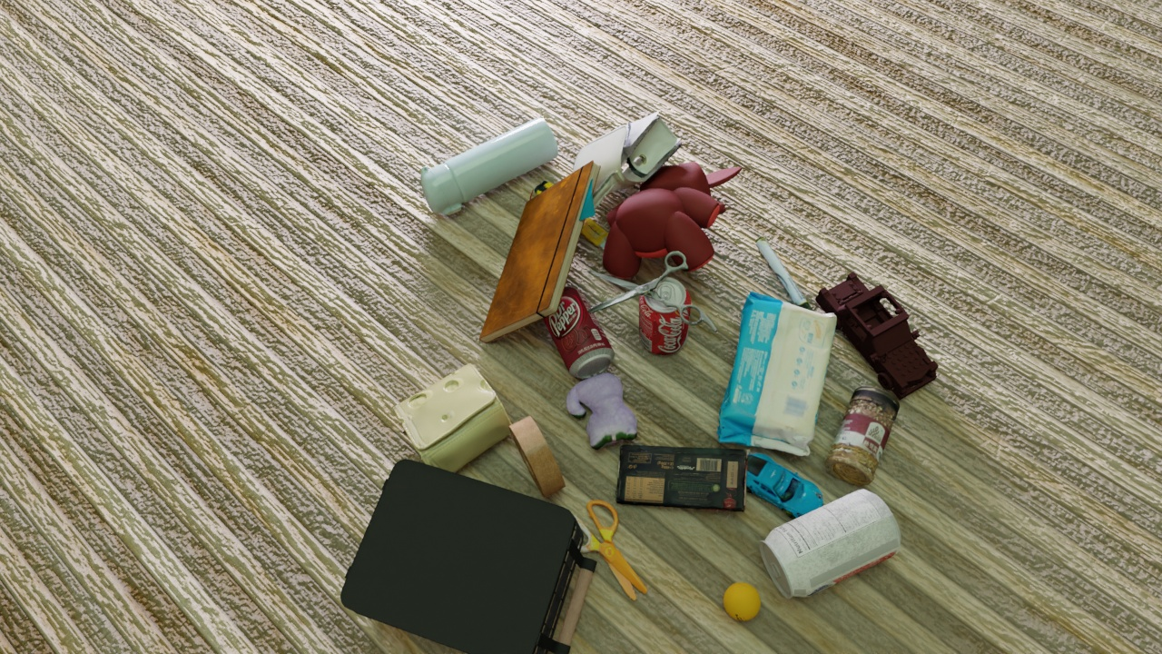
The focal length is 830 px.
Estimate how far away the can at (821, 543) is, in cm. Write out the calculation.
Opposite edges: (768, 573), (893, 514)
Real size across the view ≈ 15.1 cm
Apparent size = √((893 - 768)² + (573 - 514)²) = 138 px
Distance = focal length · real size / apparent size = 830 · 15.1 / 138 = 90.8 cm
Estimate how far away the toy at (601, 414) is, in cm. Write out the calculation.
Opposite edges: (586, 378), (613, 442)
Real size across the view ≈ 8.6 cm
Apparent size = √((613 - 586)² + (442 - 378)²) = 69 px
Distance = focal length · real size / apparent size = 830 · 8.6 / 69 = 103.4 cm
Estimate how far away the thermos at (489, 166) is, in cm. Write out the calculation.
Opposite edges: (425, 197), (556, 138)
Real size across the view ≈ 21.0 cm
Apparent size = √((556 - 425)² + (197 - 138)²) = 144 px
Distance = focal length · real size / apparent size = 830 · 21.0 / 144 = 121.0 cm
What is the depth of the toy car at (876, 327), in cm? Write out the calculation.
Opposite edges: (840, 282), (923, 386)
Real size across the view ≈ 16.7 cm
Apparent size = √((923 - 840)² + (386 - 282)²) = 133 px
Distance = focal length · real size / apparent size = 830 · 16.7 / 133 = 104.2 cm
